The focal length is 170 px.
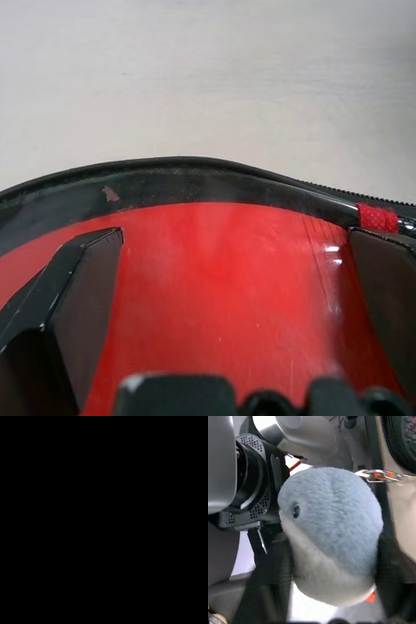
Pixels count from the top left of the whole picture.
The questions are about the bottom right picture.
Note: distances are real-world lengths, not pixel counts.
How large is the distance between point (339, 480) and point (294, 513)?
0.026m

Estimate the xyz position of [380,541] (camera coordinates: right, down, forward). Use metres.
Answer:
(0.033, 0.010, 0.082)

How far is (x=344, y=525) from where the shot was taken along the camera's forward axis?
7.2 centimetres

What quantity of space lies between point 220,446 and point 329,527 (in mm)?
92

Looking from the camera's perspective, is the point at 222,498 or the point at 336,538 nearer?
the point at 336,538

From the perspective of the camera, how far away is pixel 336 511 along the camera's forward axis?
2.89 inches

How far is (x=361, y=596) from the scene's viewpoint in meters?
0.084

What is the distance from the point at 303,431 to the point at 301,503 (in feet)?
0.756

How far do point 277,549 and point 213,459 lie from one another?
0.075 metres

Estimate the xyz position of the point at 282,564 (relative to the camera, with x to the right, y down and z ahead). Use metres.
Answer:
(-0.012, 0.019, 0.071)

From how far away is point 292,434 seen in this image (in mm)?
256

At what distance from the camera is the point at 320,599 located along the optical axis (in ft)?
0.280

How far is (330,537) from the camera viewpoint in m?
0.071

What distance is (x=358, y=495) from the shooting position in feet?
0.252

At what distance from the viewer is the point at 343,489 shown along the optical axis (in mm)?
76

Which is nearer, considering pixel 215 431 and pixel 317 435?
pixel 215 431
